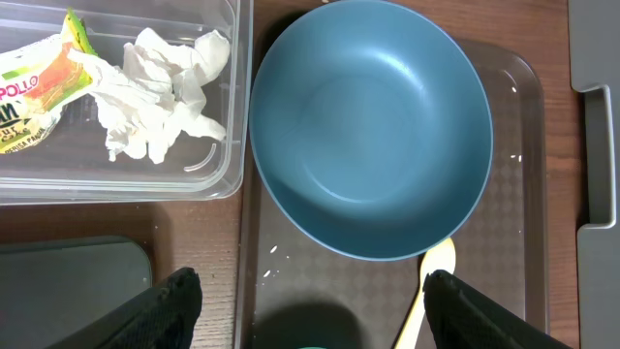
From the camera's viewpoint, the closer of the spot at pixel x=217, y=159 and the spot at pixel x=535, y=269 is the spot at pixel x=217, y=159.
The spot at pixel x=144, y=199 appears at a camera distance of 150 mm.
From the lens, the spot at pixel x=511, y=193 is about 323 mm away.
